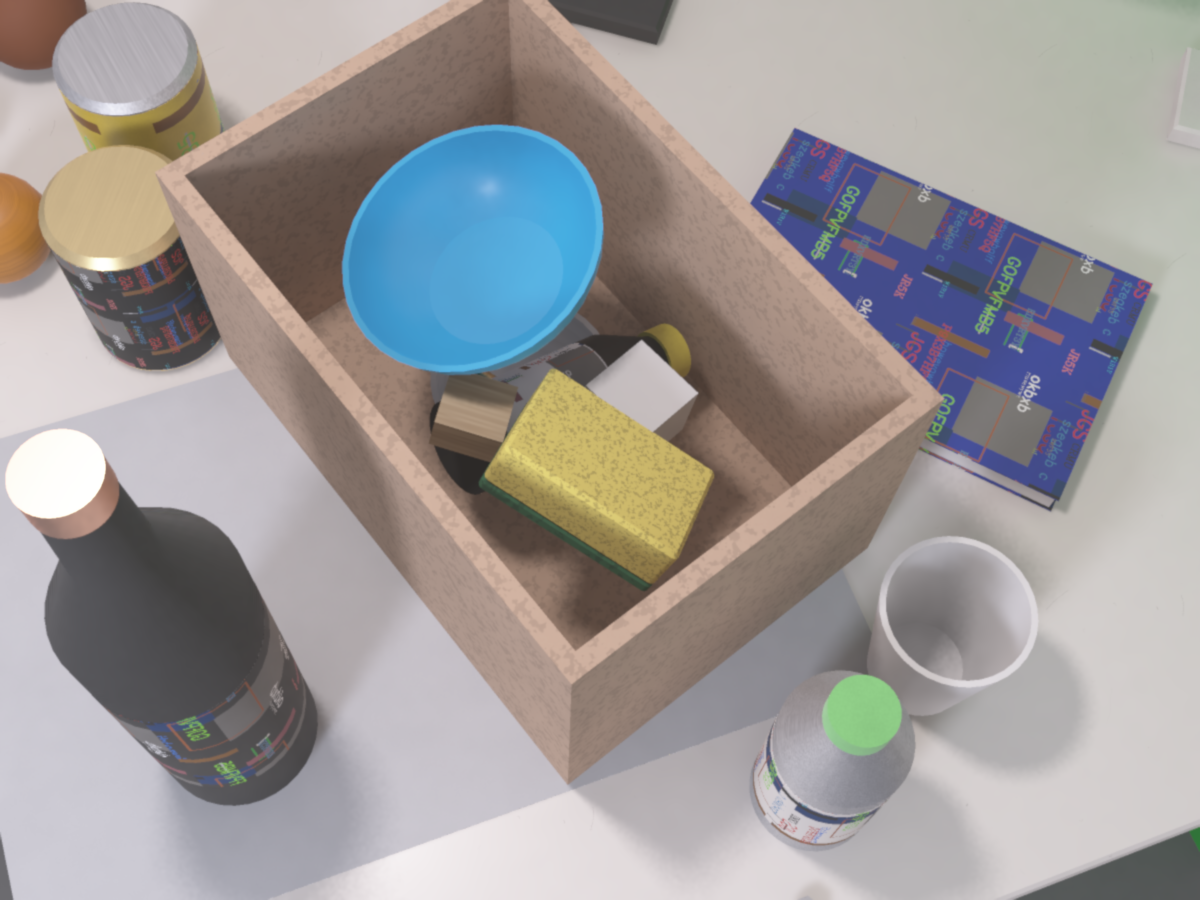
the cup at [950, 623] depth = 75.2 centimeters.
the can at [136, 80] depth value = 76.5 centimeters.
farther from viewpoint the book at [964, 309] vs the block at [473, 415] = The book.
camera range to the point at [1173, 130] = 89.3 centimeters.
extra depth of the point at [314, 70] over the point at [502, 518] = 12.7 centimeters.
